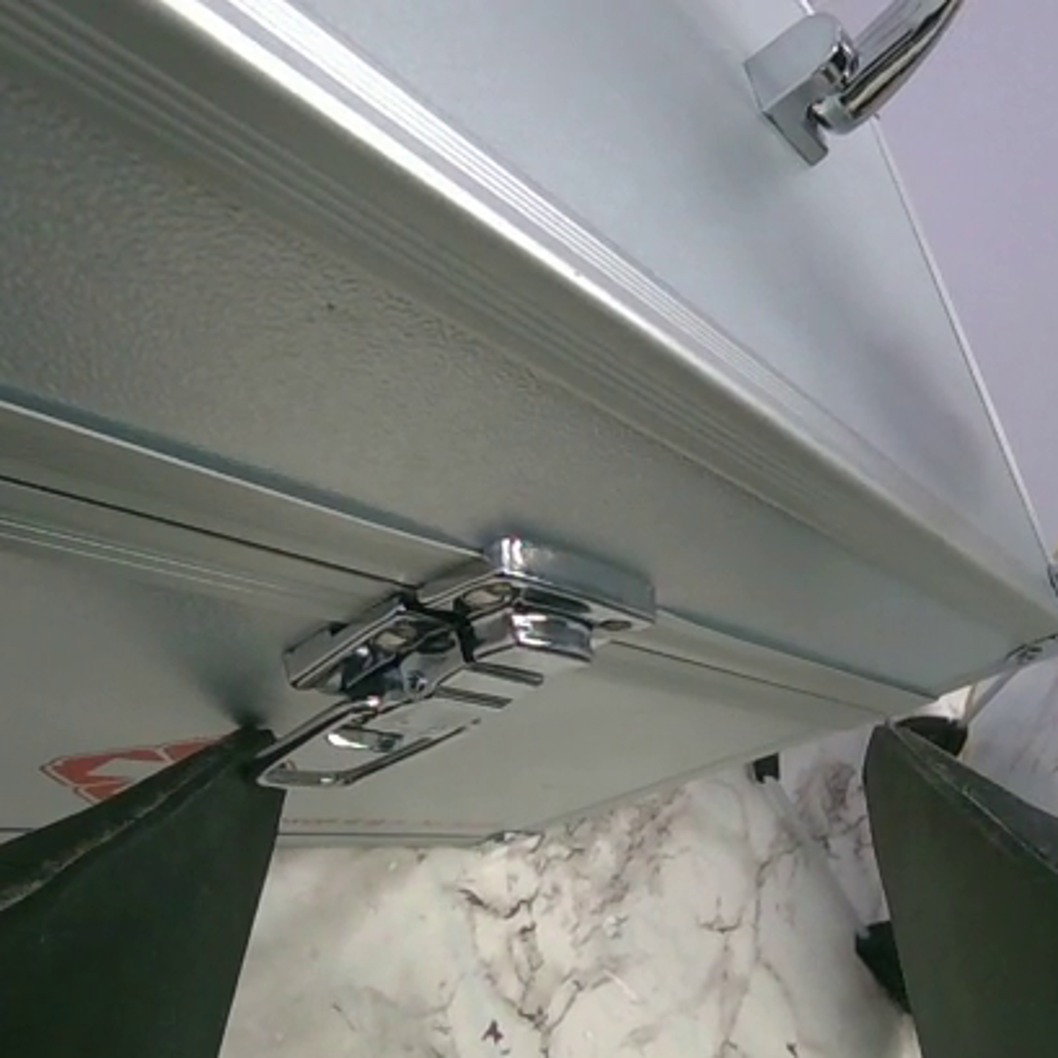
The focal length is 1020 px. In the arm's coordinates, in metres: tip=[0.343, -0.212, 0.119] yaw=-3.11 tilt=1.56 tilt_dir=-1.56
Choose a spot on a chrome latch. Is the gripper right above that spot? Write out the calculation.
Chrome latch: at (446, 655)
Where the gripper would land: (178, 928)
Error right in the image: about -0.032 m (as if seen from straight overhead; perspective puts the point's pixel right of the landing spot)
Error up in the image: about -0.004 m
Image right, in the arm's axes = (cos(yaw), sin(yaw)) = (cos(-3.11), sin(-3.11)) = (-1.000, -0.032)
Image up, in the arm's axes = (-sin(yaw), cos(yaw)) = (0.032, -1.000)
Move = error right * image right + error up * image up = -0.032 * (-1.000, -0.032) + (-0.004) * (0.032, -1.000) = (0.032, 0.005) m
Target = tip + move = (0.343, -0.212) + (0.032, 0.005) = (0.375, -0.207) m
Length of the move = sqrt(0.032^2 + 0.005^2) = 0.032 m
Lined up (within 0.02 m)? 0.032 >= 0.02, so no
